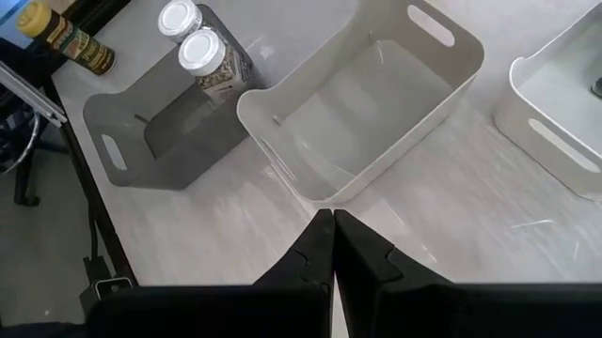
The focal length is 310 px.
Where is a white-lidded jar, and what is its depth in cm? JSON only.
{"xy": [212, 61], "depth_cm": 28.7}
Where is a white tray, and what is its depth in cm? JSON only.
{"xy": [340, 120], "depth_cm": 34.7}
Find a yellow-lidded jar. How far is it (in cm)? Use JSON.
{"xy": [42, 24], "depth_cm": 39.6}
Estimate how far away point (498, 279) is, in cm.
26.9
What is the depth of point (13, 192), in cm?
180.0
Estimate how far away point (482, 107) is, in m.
0.308
